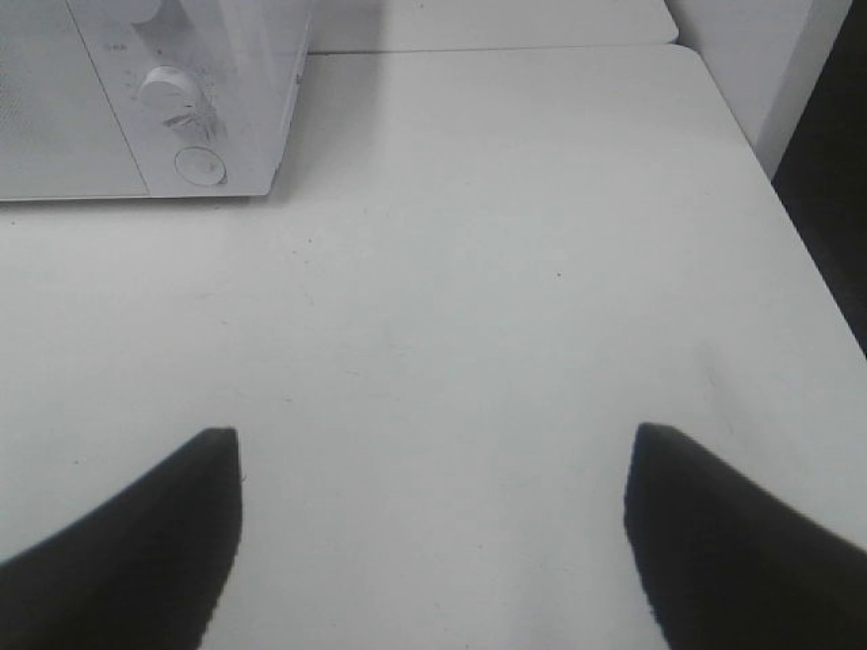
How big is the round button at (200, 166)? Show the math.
Actual size ≈ 3.6 cm
Edges: (175, 166), (224, 166)
Apparent size = 224 − 175 = 49 px
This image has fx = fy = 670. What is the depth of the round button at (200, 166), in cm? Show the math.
Distance = focal length × actual size ÷ apparent size = 670 × 3.6 ÷ 49 = 49.2 cm
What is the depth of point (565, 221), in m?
0.522
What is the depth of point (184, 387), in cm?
42.5
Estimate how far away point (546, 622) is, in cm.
32.6
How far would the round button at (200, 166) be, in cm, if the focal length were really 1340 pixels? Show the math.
Distance = focal length × actual size ÷ apparent size = 1340 × 3.6 ÷ 49 = 98.4 cm
